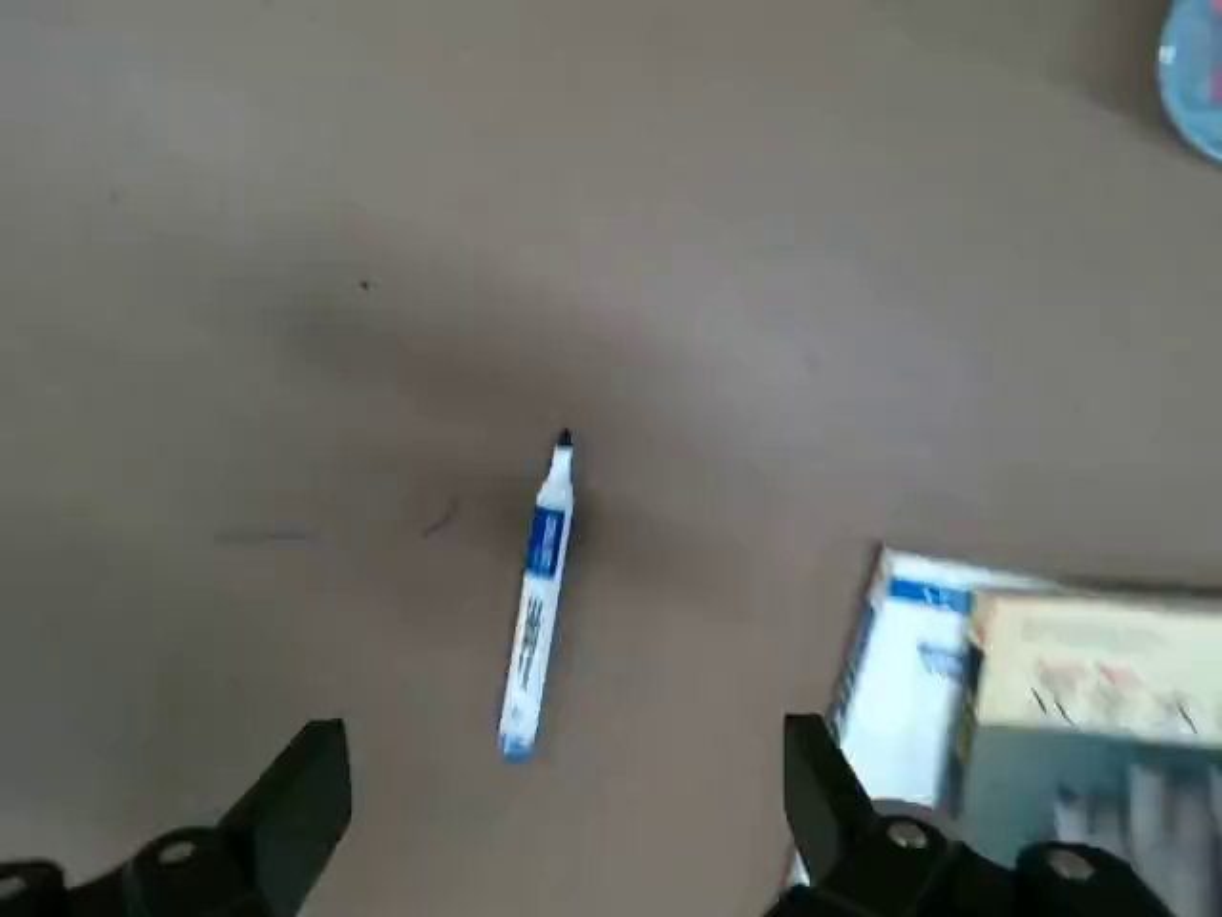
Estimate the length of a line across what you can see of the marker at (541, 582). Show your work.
Physical size ≈ 14.3 cm
Opposite edges: (514, 761), (565, 431)
Apparent size = √((565 − 514)² + (761 − 431)²) = 334 px
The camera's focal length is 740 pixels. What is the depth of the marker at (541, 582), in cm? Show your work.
Distance = focal length × physical size ÷ apparent size = 740 × 14.3 ÷ 334 = 31.7 cm
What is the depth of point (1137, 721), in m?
0.277
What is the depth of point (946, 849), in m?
0.092
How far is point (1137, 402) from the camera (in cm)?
28.7
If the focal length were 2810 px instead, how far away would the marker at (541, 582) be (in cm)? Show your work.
Distance = focal length × physical size ÷ apparent size = 2810 × 14.3 ÷ 334 = 120.3 cm
